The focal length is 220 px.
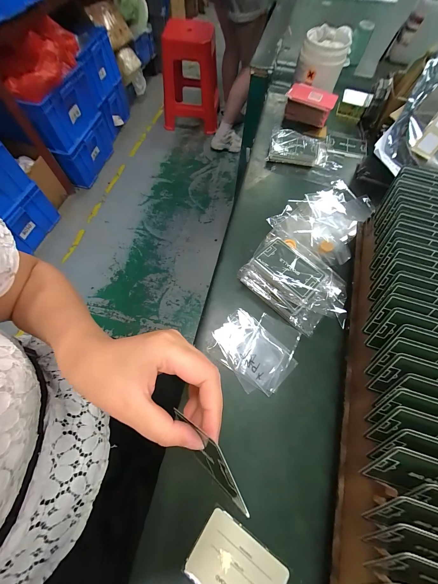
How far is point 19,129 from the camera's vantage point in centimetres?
105.5

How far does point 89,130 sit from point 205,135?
85.2 cm

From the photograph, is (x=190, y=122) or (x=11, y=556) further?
(x=190, y=122)

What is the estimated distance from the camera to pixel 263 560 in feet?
0.70

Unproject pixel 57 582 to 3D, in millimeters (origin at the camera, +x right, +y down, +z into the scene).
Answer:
(-204, 367, 283)

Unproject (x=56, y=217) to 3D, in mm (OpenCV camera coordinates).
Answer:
(-898, -409, 1232)

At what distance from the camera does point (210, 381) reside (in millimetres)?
157

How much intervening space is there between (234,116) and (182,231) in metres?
1.02

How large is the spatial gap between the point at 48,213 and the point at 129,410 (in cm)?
142.4

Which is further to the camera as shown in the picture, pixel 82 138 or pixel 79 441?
pixel 82 138

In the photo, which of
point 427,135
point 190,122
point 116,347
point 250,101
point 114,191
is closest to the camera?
point 116,347

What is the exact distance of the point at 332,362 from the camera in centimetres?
29.2

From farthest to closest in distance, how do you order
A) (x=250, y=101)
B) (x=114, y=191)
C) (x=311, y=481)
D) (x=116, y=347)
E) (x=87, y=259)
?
1. (x=114, y=191)
2. (x=87, y=259)
3. (x=250, y=101)
4. (x=311, y=481)
5. (x=116, y=347)

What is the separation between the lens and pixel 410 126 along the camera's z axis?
0.40m

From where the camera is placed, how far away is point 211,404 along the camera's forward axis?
155mm

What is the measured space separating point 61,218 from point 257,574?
1.58 metres

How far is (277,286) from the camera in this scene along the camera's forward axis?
0.29 m

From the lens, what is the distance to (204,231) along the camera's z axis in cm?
133.0

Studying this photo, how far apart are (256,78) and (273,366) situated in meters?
0.73

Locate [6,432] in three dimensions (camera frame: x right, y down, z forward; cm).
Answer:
(-17.6, 11.6, 18.5)

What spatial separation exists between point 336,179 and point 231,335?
37.9cm

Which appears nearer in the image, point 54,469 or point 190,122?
point 54,469

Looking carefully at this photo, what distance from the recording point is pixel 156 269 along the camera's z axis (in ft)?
3.84
